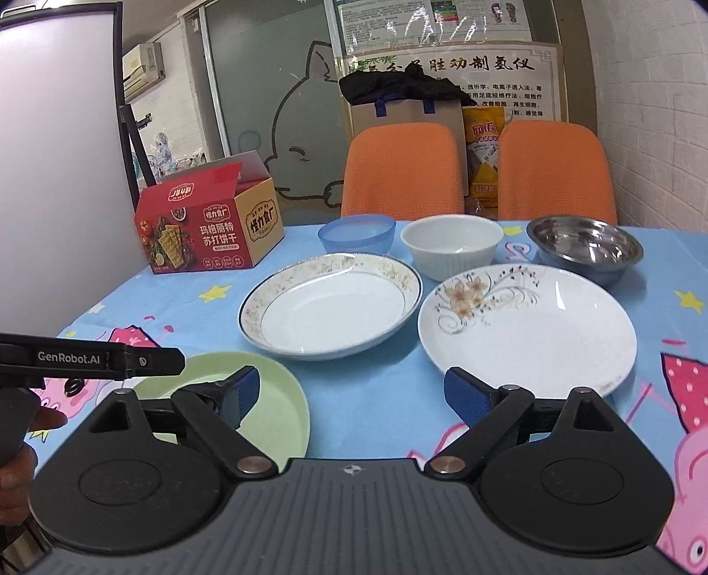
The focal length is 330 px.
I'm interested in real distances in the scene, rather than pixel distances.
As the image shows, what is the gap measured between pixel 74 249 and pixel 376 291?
2.277ft

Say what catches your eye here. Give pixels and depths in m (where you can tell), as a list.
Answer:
- green plate [275,398]: 0.233 m
- red cracker box [208,226]: 0.452 m
- flower-patterned white plate [527,327]: 0.264 m
- blue bowl [357,233]
- steel bowl [586,246]: 0.327 m
- gold-rimmed white plate [332,305]: 0.346 m

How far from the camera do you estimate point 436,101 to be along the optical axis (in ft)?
3.415

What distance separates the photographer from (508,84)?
1041 millimetres

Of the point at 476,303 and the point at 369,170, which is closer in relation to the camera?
the point at 476,303

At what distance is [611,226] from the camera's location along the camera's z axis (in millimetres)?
315

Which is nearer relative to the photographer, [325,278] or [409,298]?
[409,298]

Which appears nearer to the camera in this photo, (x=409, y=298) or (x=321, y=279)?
(x=409, y=298)

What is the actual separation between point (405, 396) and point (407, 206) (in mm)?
774

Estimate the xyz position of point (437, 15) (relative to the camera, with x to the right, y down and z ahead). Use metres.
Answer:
(0.341, -1.118, 0.974)

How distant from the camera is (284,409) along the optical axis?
226 millimetres

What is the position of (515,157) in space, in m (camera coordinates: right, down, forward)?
(0.457, -0.372, 0.805)

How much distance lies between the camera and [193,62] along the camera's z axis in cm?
140.0

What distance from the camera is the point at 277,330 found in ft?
1.047

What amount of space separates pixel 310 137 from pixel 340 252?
1.305 metres

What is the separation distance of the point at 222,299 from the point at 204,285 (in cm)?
7.3

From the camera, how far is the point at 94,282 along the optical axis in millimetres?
614

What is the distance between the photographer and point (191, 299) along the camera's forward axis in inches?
16.39
